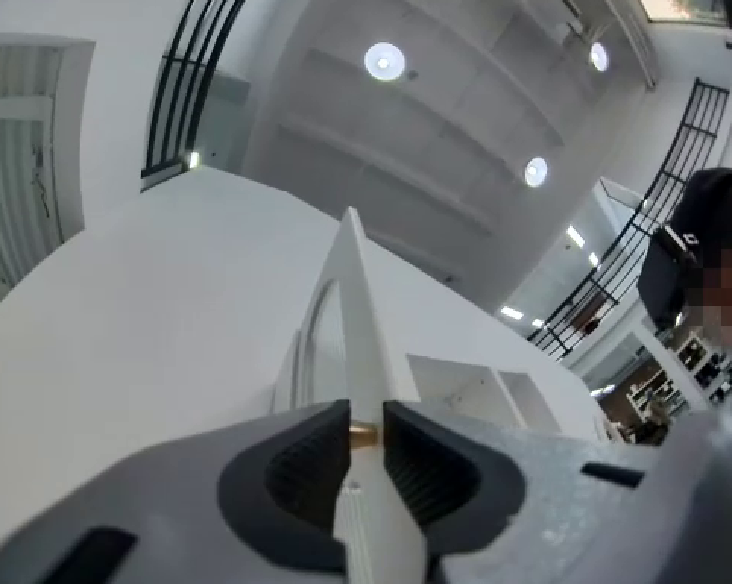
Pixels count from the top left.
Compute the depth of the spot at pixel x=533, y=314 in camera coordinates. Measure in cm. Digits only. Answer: 555.0
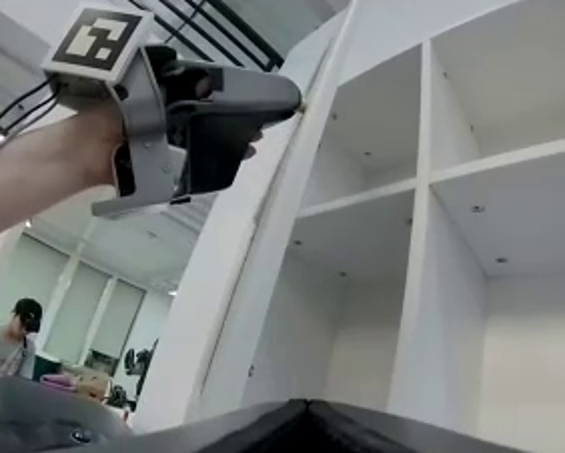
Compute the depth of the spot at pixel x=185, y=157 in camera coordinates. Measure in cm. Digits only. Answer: 22.6
